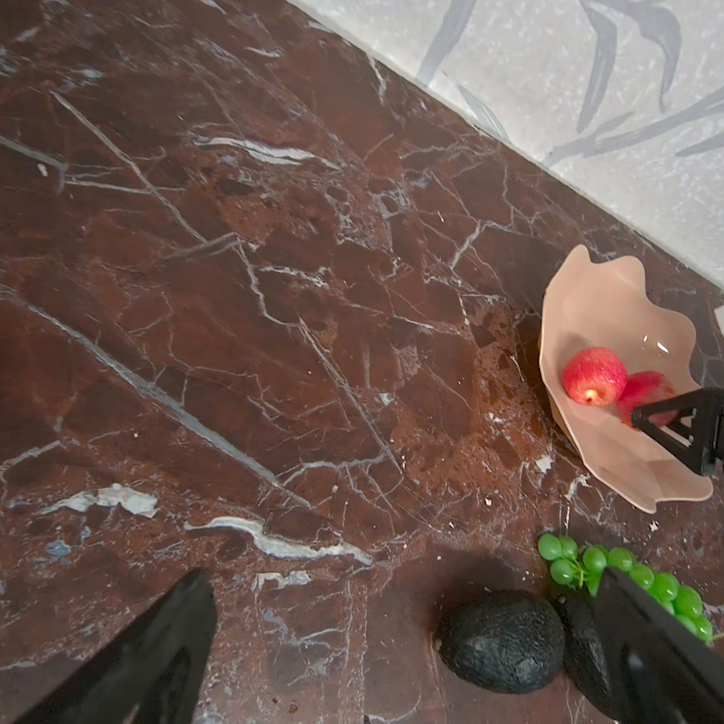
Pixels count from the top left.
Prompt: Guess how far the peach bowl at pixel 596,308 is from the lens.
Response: 0.458 metres

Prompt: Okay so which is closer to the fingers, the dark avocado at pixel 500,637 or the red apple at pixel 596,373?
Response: the dark avocado

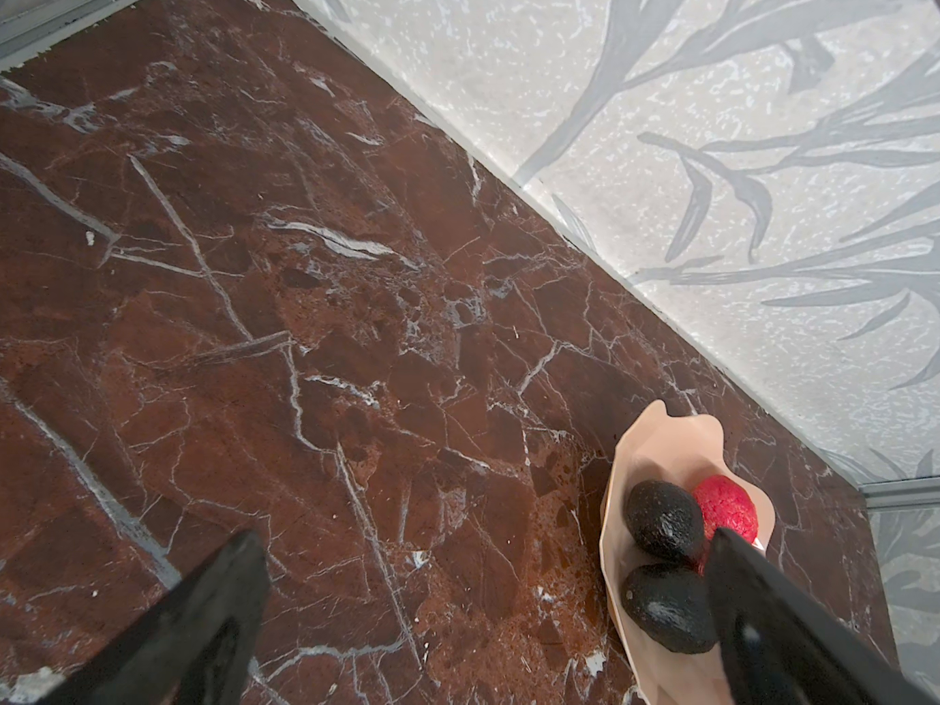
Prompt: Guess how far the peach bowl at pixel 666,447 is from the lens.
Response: 0.454 metres

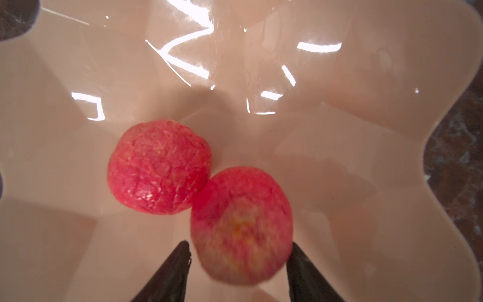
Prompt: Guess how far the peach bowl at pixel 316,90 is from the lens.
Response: 0.104 metres

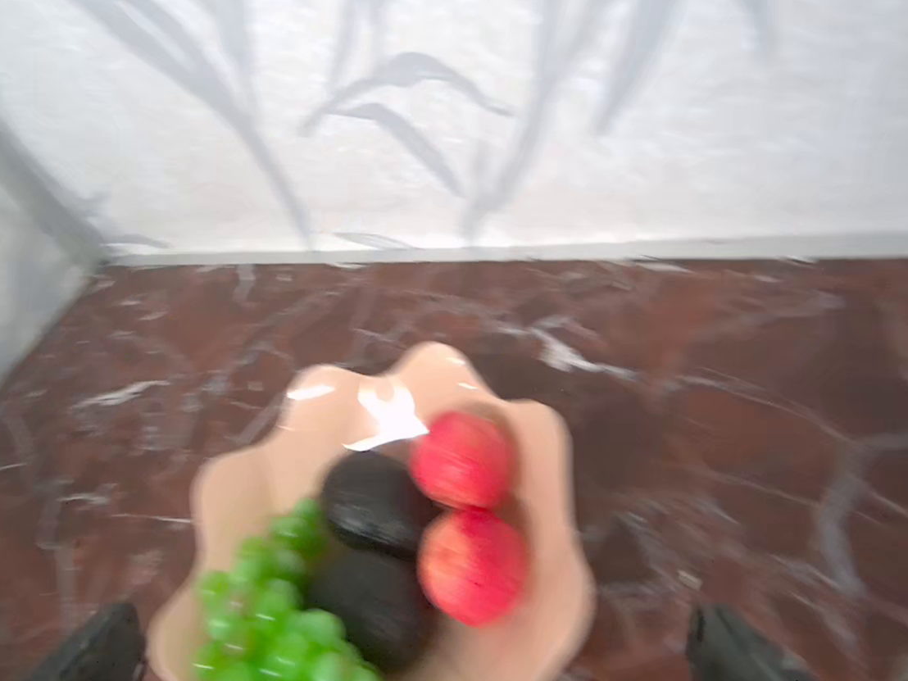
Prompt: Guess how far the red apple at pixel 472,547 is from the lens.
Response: 0.294 metres

